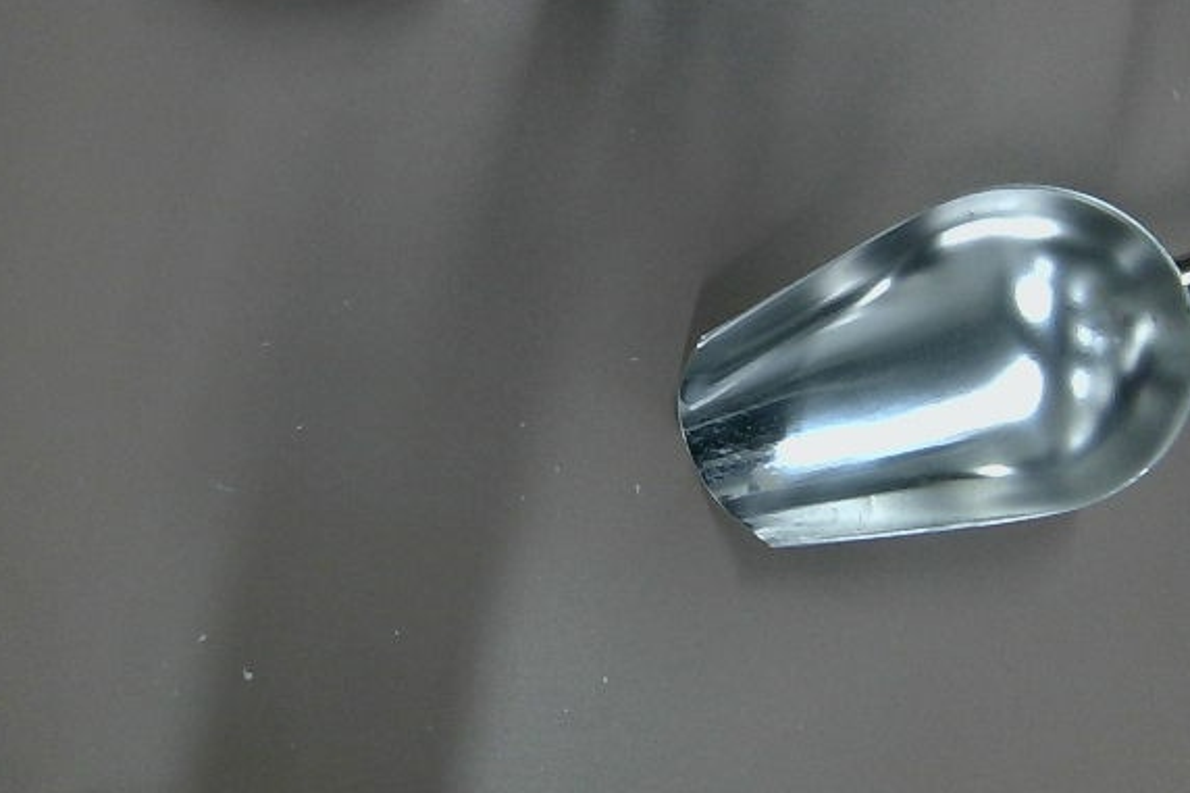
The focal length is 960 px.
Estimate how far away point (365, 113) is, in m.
0.328
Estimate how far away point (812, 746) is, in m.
0.310
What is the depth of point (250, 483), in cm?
32.1
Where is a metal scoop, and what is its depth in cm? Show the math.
Position in the image: (987, 367)
Edge pixels: (925, 213), (969, 524)
Size in the image = sqrt((969 - 925)^2 + (524 - 213)^2) = 314 px
Real size: about 9.7 cm
Distance from the camera = focal length * real size / size in the image = 960 * 9.7 / 314 = 29.7 cm
